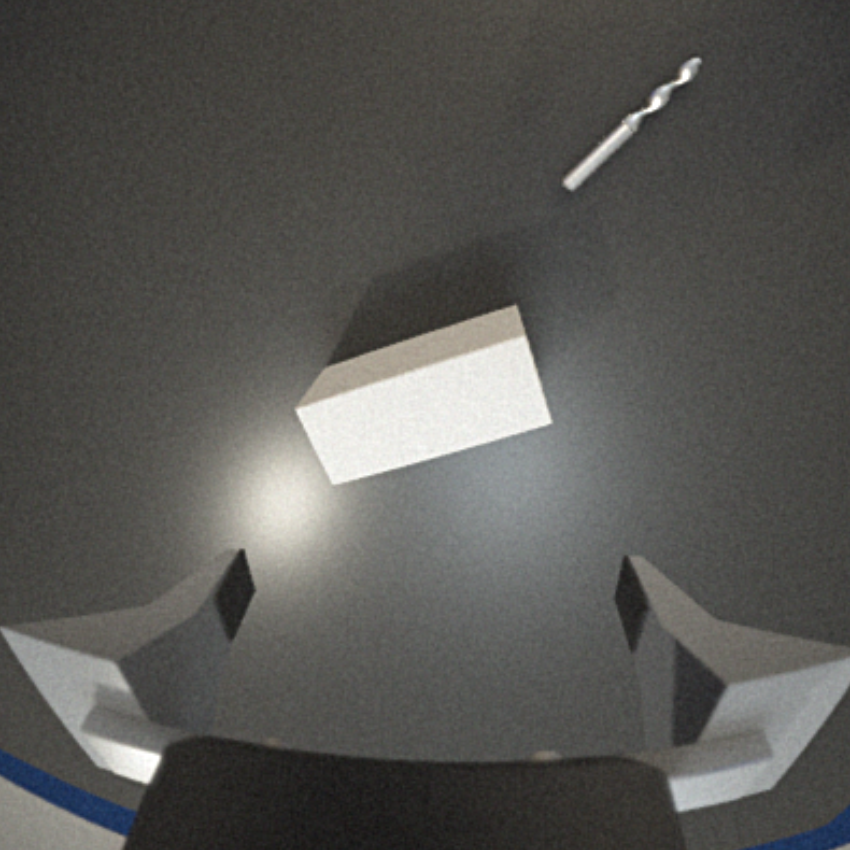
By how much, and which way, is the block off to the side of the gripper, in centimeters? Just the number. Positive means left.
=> 0.5
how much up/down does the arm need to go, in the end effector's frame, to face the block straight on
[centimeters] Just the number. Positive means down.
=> -1.7
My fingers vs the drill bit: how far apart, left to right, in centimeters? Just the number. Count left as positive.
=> -6.1
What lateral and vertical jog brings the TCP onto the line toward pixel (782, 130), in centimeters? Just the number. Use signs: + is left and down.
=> (-12.5, -11.1)
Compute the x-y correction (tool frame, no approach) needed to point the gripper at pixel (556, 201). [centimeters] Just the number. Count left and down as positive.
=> (-3.8, -7.5)
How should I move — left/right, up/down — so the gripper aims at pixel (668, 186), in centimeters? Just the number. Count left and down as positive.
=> (-7.9, -8.3)
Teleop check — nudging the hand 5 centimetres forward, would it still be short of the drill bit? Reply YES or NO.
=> YES
